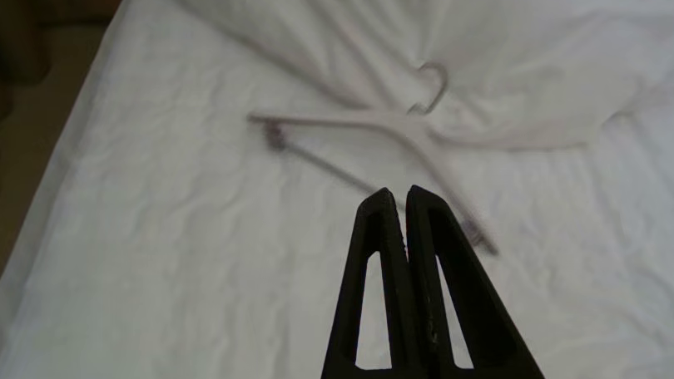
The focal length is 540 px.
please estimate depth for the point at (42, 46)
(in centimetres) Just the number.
173.7

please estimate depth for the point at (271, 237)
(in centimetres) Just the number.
76.3

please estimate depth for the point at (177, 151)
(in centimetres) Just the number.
84.4

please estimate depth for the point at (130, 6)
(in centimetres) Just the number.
105.0

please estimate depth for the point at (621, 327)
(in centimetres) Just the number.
70.1

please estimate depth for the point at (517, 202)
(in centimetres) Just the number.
84.6

